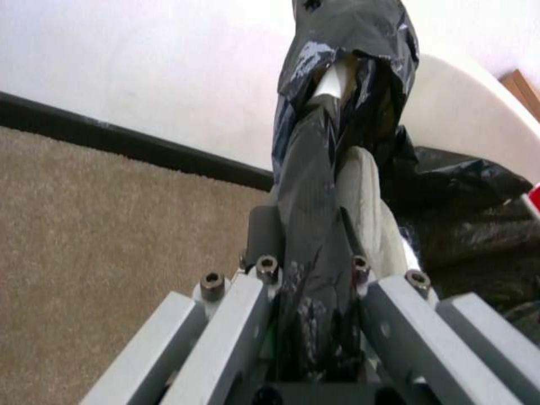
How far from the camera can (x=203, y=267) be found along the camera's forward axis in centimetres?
46.6

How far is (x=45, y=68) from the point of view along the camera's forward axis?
0.35 m

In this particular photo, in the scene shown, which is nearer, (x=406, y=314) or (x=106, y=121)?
(x=406, y=314)

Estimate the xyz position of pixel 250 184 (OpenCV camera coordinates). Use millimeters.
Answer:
(-37, -27, 552)

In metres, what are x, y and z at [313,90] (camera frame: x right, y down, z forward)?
(0.020, -0.038, 0.123)

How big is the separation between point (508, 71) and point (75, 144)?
2.230 ft

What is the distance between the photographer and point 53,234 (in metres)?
0.37

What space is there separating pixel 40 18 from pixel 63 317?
10.57 inches

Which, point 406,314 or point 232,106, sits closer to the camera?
point 406,314

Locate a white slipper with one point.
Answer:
(365, 203)

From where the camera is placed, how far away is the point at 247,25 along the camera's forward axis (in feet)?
1.11

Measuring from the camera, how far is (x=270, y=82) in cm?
40.4

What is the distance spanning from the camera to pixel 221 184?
1.746 feet

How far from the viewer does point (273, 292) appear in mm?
91

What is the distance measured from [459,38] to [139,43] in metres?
0.43

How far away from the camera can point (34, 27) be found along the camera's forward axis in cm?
31.2

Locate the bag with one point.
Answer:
[315,225]

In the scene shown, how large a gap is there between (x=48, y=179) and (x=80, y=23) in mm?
179

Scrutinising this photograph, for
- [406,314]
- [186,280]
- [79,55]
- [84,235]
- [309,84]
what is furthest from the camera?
[186,280]
